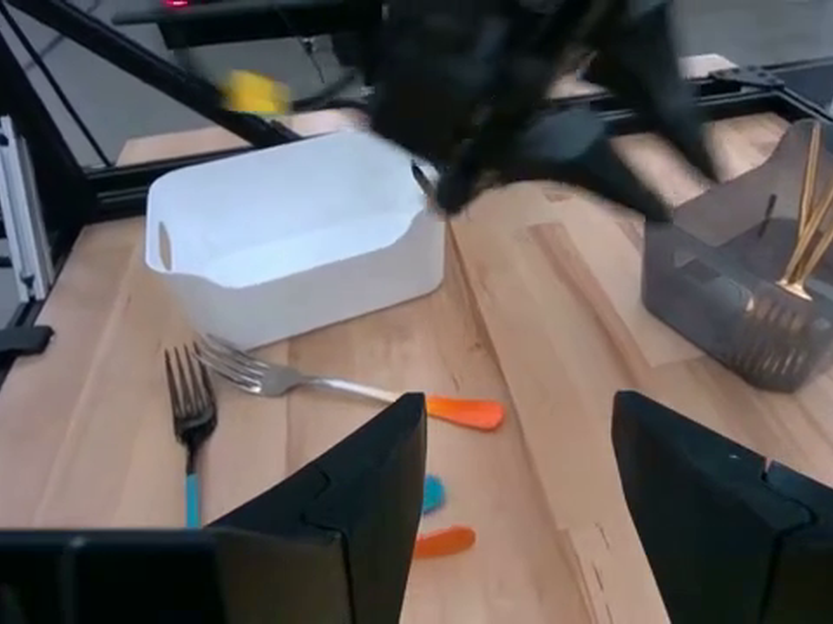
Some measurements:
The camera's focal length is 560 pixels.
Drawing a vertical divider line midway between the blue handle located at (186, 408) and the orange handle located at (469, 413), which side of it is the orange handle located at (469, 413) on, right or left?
Right.

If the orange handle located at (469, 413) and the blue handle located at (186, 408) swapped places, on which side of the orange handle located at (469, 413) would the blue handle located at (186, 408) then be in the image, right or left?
Right.

